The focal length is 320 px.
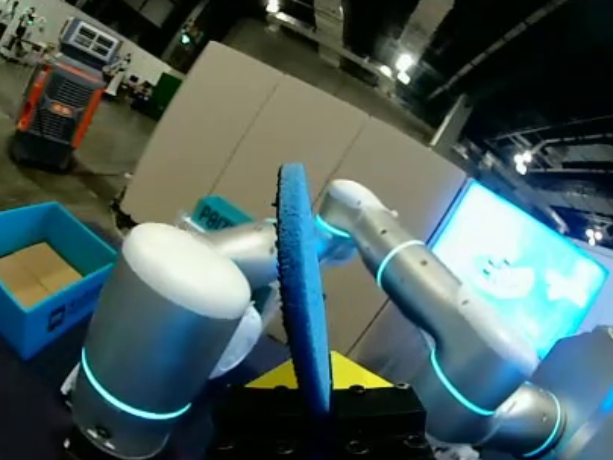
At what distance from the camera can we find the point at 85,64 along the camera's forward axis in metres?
2.208

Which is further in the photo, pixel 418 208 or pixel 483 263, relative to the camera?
pixel 418 208

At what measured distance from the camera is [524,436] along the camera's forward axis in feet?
1.010

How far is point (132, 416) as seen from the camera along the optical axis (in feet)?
0.556

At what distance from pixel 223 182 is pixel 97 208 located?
132.5 centimetres

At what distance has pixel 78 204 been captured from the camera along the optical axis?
2347 mm

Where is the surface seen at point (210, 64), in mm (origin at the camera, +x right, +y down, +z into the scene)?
(-831, -1397, 2380)

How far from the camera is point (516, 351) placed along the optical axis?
0.290m

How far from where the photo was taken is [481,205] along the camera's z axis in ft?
5.663

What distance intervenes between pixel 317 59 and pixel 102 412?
26.498 ft

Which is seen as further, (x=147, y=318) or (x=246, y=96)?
(x=246, y=96)

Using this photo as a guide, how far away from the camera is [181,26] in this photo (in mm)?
6126

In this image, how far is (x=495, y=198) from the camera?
5.475 ft

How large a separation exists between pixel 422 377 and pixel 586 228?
8.116 meters

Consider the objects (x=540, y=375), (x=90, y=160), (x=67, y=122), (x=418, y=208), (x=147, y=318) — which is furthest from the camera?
(x=90, y=160)

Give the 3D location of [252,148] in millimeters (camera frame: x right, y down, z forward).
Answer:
(-410, -618, 2352)

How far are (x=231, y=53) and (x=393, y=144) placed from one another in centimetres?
153.8

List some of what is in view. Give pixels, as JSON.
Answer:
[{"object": "insole", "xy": [298, 270]}]
